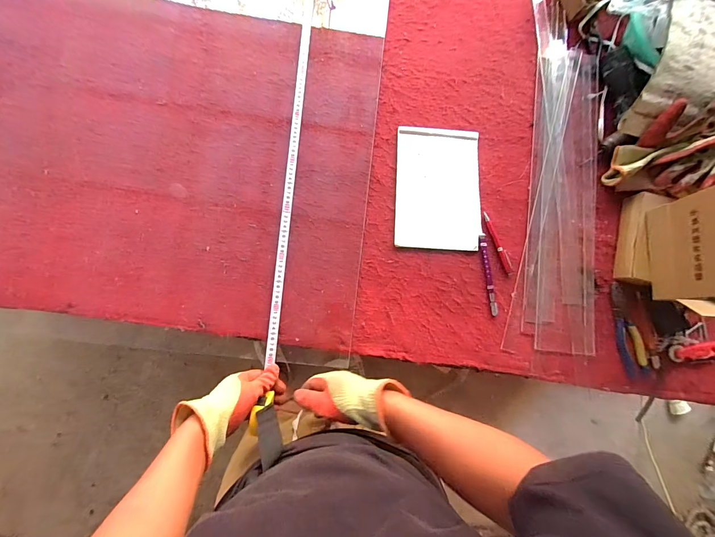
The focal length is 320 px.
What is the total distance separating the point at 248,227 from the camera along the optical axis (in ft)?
2.11

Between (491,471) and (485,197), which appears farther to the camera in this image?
(485,197)

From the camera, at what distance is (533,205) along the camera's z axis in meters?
0.69

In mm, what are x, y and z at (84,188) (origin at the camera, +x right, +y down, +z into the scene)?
(-528, -155, 625)

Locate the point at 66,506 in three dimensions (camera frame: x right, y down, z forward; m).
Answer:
(-1.169, 0.954, 1.293)

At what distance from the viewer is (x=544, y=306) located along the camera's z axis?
0.67 m

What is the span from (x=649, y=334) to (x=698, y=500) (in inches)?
67.98

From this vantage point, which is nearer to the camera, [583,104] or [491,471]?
[491,471]

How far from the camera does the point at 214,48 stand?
0.69 m

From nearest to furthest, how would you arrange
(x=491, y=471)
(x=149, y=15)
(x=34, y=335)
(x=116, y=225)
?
(x=491, y=471) → (x=116, y=225) → (x=149, y=15) → (x=34, y=335)

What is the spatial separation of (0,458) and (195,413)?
4.962ft

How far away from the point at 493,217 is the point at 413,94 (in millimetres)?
324

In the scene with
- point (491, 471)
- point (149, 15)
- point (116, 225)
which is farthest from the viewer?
point (149, 15)

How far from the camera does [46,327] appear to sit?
1.34 m

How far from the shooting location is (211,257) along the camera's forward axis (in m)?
0.63

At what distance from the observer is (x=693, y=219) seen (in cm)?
58.4

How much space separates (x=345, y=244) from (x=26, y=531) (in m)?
1.76

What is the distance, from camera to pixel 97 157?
637 millimetres

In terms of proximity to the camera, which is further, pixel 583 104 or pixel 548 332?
pixel 583 104

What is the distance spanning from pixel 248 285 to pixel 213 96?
409mm

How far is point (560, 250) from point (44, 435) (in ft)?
6.40

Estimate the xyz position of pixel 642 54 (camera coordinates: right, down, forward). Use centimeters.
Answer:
(61.7, -46.2, 69.8)

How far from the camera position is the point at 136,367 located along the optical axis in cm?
139.5
